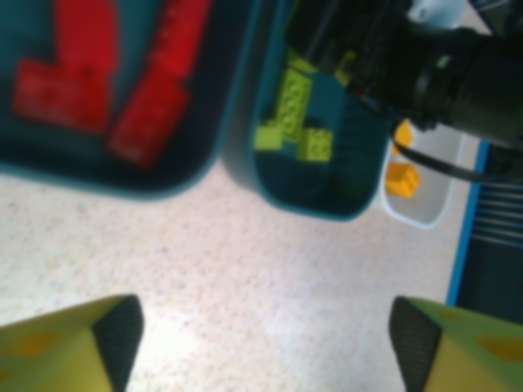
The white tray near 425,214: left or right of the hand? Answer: Hmm, right.
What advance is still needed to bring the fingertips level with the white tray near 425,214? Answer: 11.6 inches from the fingertips.
